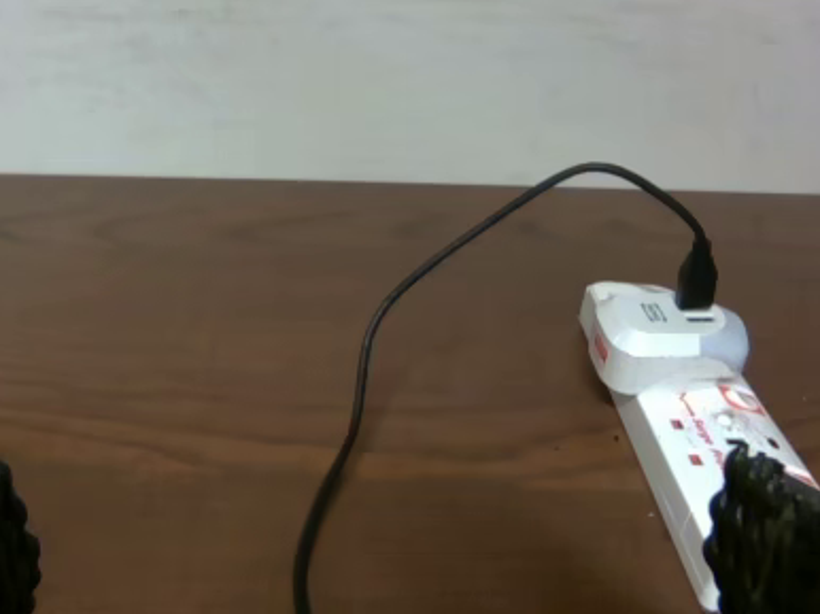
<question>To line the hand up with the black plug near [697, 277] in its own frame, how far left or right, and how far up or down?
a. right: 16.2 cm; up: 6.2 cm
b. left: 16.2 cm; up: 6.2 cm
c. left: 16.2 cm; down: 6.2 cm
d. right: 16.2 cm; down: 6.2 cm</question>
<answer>d</answer>
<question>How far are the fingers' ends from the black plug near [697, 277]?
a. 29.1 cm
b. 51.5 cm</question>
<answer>a</answer>
